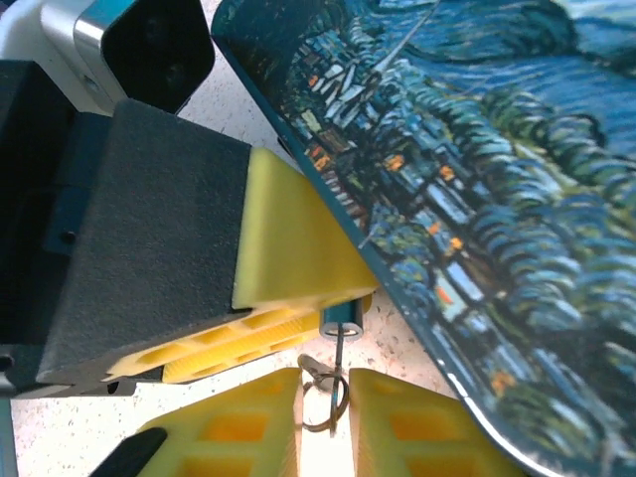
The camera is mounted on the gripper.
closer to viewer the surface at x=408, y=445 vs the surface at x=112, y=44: The surface at x=408, y=445
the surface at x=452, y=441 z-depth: 2.4 inches
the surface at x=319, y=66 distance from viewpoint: 3.6 inches
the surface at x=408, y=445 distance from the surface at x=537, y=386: 0.9 inches
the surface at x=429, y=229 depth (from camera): 2.4 inches
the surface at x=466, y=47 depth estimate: 2.7 inches
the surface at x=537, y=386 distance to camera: 1.8 inches
